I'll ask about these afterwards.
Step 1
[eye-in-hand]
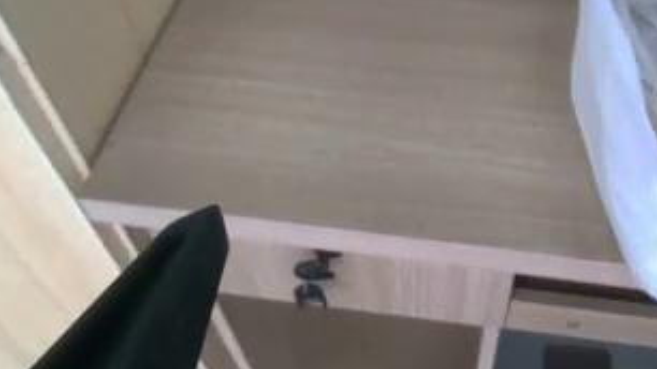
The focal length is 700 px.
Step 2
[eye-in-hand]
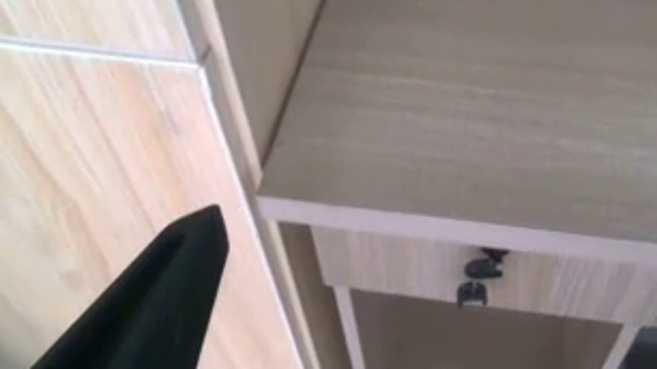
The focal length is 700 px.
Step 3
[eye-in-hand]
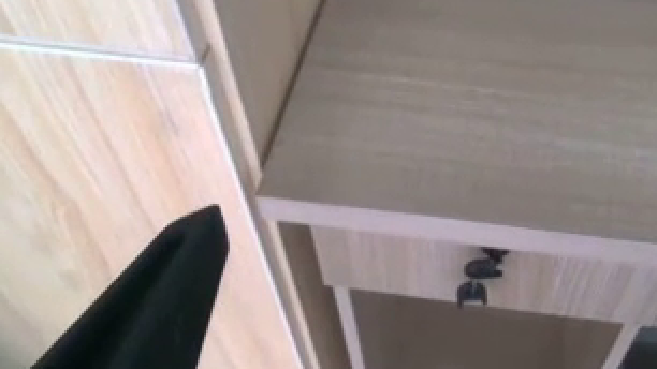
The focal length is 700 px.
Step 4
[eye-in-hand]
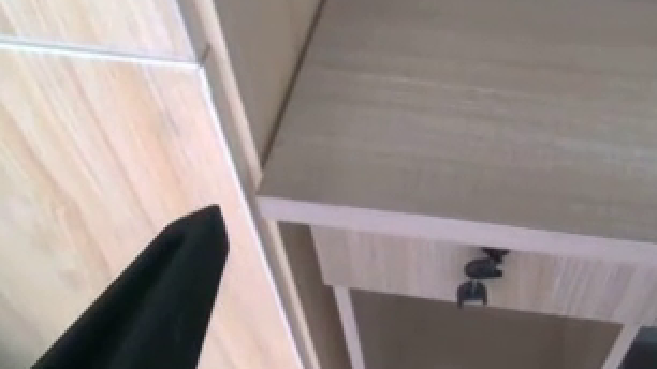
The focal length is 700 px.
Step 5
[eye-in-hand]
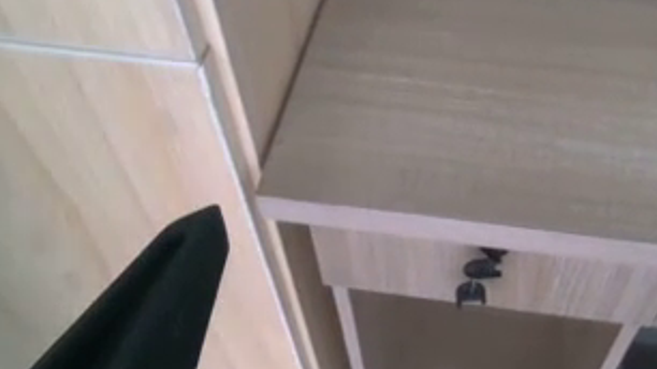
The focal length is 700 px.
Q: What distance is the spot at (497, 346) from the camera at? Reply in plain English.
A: 1.023m.
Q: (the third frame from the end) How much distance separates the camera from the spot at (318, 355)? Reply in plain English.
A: I'd say 0.780m.
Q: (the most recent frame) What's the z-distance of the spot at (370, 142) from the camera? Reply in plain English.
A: Maybe 0.532m.
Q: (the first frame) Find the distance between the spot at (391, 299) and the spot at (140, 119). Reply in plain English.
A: Close to 0.236m.
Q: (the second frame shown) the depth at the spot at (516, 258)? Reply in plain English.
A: About 0.514m.
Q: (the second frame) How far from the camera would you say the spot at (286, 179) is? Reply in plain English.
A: Looks like 0.517m.
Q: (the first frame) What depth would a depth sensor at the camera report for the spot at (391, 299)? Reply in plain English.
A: Around 0.578m.
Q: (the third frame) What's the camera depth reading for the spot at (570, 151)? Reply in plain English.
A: The depth is 0.511m.
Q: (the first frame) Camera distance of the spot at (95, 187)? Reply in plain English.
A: Depth: 0.534m.
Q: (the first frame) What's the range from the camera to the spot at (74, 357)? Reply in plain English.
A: I'd estimate 0.096m.
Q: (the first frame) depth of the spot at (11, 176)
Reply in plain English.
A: It's 0.540m away.
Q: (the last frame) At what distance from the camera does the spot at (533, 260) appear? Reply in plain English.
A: About 0.514m.
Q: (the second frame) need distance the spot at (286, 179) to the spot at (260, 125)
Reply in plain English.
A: Roughly 0.042m.
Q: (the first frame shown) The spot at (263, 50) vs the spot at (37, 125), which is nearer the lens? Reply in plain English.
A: The closer one is the spot at (37, 125).
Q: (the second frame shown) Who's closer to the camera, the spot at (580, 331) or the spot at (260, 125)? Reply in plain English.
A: The spot at (260, 125) sits closer.
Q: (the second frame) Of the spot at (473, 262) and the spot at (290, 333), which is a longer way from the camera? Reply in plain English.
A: The spot at (290, 333), by depth.
